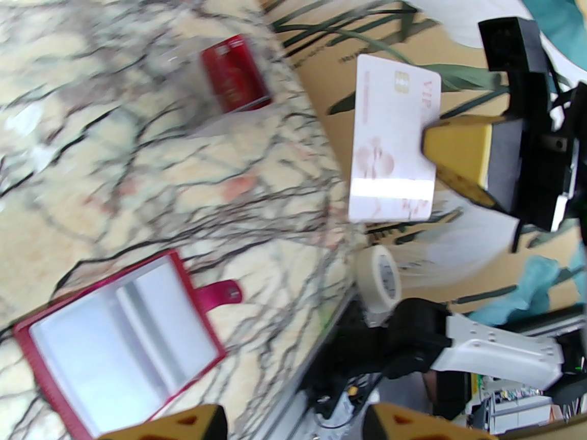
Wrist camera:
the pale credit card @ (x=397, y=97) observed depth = 16 cm
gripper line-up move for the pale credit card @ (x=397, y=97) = right 6 cm, up 8 cm
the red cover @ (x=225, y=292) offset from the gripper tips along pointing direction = 17 cm
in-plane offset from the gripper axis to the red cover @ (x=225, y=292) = left 5 cm, down 8 cm
